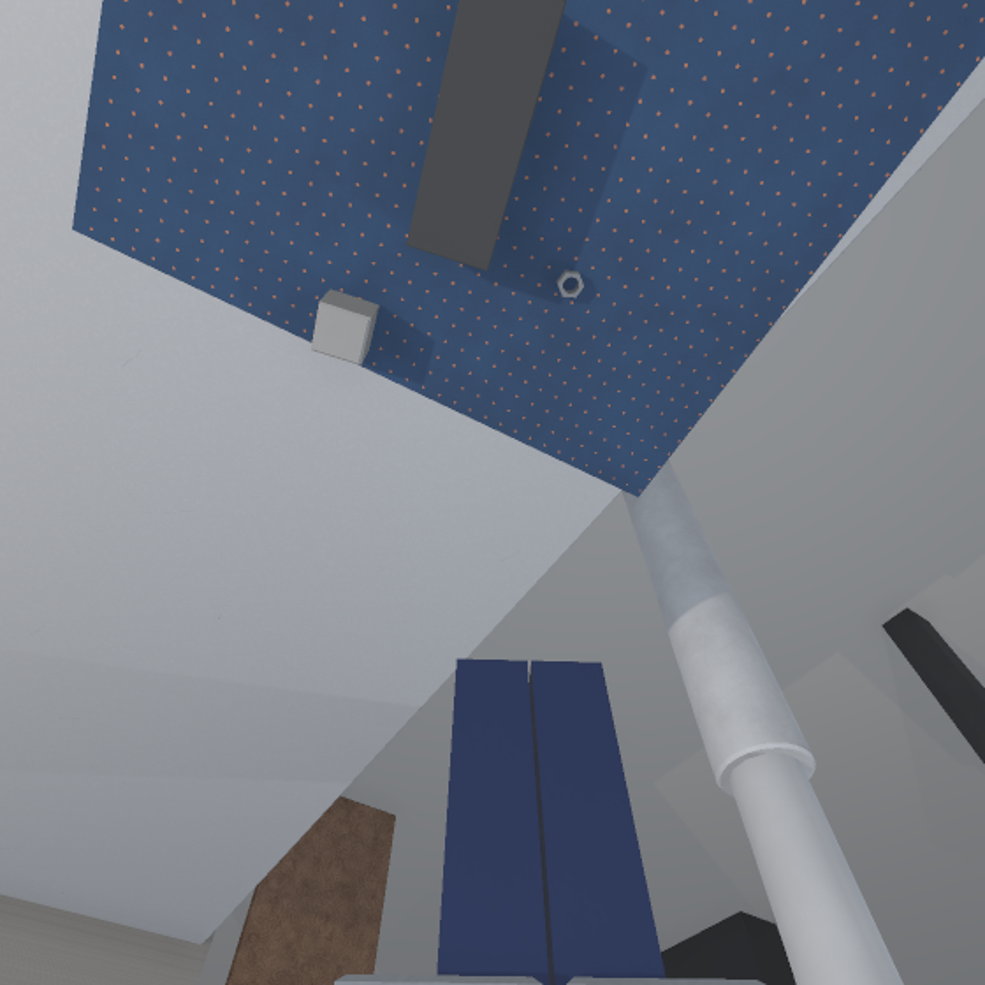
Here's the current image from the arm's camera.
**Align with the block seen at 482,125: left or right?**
left

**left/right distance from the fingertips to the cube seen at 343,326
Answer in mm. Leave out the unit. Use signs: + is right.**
-85

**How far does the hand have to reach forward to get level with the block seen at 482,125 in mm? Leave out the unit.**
237

